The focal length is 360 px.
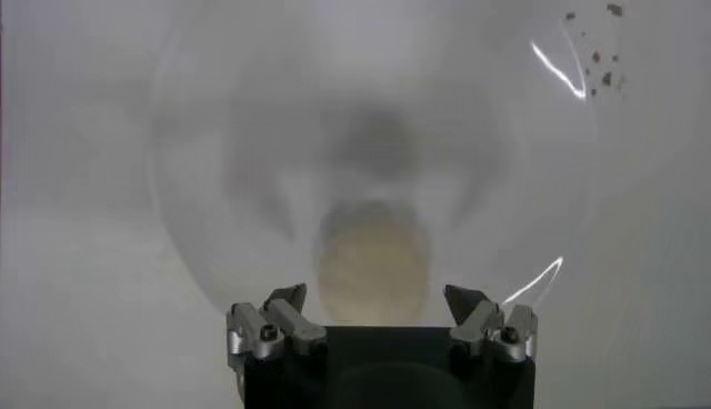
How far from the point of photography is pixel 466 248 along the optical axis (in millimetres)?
288

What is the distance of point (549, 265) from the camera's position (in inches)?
11.80

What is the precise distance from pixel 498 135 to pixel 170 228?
0.25m

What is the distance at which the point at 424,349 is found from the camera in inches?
5.96

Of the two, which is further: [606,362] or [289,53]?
[606,362]

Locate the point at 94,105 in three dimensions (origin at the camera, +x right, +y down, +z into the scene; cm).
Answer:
(-17.8, -6.8, 24.2)

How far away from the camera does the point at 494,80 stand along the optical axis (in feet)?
0.91

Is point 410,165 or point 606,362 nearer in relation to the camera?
point 410,165

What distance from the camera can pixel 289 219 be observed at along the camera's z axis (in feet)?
0.87

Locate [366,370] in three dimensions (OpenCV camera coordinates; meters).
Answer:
(0.002, 0.062, 0.137)

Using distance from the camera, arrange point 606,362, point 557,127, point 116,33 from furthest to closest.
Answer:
point 606,362
point 557,127
point 116,33

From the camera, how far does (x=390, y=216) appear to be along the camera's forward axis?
0.906 ft

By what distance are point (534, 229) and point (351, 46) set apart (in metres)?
0.20

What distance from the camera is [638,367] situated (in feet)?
1.05

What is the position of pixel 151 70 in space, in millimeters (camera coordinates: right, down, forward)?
(-142, -92, 246)

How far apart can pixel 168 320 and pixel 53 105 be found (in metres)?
0.16

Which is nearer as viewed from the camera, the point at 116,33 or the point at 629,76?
the point at 116,33

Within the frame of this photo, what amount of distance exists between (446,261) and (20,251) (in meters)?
0.30

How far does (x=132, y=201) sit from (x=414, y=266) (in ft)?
0.68

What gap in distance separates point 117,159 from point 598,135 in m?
0.37

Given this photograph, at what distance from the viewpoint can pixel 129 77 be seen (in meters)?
0.24

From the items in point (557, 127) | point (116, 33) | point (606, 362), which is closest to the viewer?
point (116, 33)

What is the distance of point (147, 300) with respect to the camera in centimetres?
25.5
